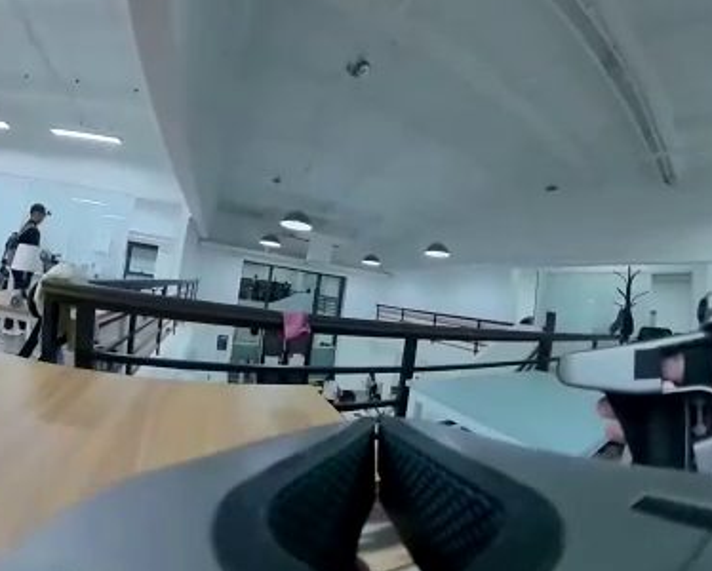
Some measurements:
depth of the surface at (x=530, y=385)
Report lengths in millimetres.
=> That's 1411 millimetres.
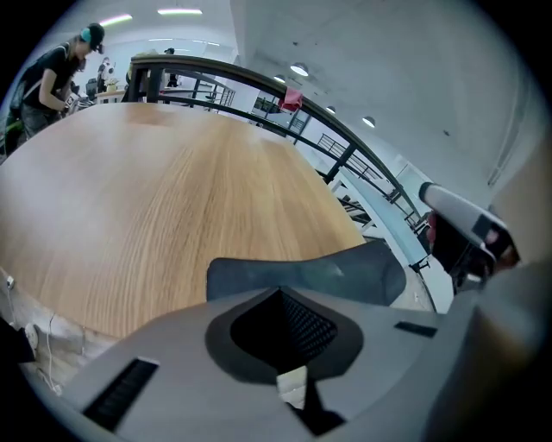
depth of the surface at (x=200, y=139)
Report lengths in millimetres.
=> That's 250 millimetres.
